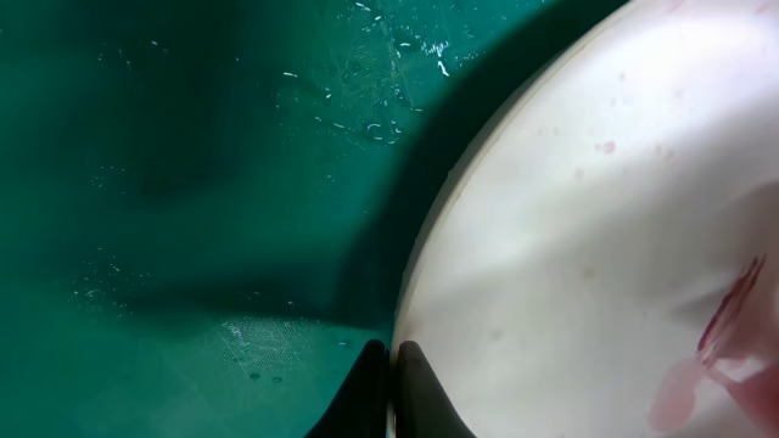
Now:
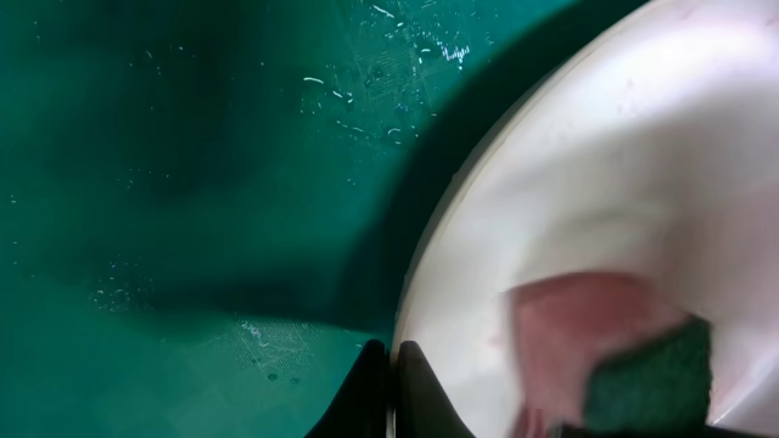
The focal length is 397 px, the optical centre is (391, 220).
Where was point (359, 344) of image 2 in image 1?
[344, 343]
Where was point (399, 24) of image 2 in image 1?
[377, 18]
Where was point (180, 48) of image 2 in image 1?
[152, 42]
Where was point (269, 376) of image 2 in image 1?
[251, 375]
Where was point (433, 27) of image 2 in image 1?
[411, 20]
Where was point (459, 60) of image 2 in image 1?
[438, 54]
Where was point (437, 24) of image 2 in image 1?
[415, 18]
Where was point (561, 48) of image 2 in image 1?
[542, 42]
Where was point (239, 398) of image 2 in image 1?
[221, 398]
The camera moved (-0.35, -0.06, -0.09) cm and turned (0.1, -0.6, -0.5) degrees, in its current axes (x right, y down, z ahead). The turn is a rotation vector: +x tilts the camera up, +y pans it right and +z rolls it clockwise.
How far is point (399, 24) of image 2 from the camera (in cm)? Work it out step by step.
Same point in image 1: (377, 18)
Lens distortion: small
Corrected for the turn = (377, 18) rotated by (-0.1, 0.6, 0.5) degrees = (383, 19)
Shift in x = 383 − 399 = -16 px
Pixels from centre = 383 − 391 = -8 px
Depth = (focal length × move right − pixels from centre × move ahead) ÷ shift = (397 × (-0.35) − (-8) × (-0.09)) ÷ (-16) = (-138.95 − 0.72) ÷ (-16) = -139.67 ÷ (-16) = 8.7 cm
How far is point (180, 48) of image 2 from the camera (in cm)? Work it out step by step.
Same point in image 1: (152, 42)
Lens distortion: small
Corrected for the turn = (152, 42) rotated by (-0.1, 0.6, 0.5) degrees = (159, 42)
Shift in x = 159 − 180 = -21 px
Pixels from centre = 159 − 391 = -232 px
Depth = (focal length × move right − pixels from centre × move ahead) ÷ shift = (397 × (-0.35) − (-232) × (-0.09)) ÷ (-21) = (-138.95 − 20.88) ÷ (-21) = -159.83 ÷ (-21) = 7.6 cm
